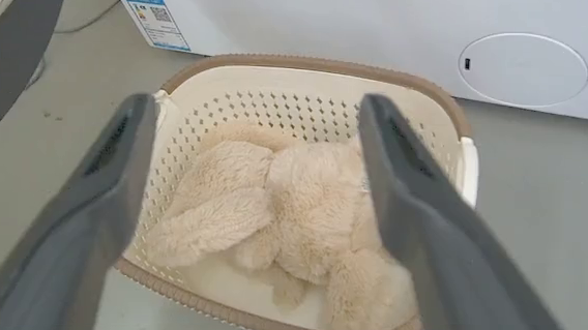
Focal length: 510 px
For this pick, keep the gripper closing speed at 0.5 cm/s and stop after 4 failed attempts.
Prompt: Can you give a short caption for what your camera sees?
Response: A robot gripper hovers over a fluffy beige plush toy lying in a cream basket on a grey floor.

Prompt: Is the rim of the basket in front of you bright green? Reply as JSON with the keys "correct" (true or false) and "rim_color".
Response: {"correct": false, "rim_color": "brown"}

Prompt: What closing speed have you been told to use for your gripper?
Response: 0.5 cm/s

Prompt: At what distance from the camera does the cream perforated basket at pixel (302, 65) appear? Measure in m.
Response: about 0.489 m

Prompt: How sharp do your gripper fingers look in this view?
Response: They look soft and blurry.

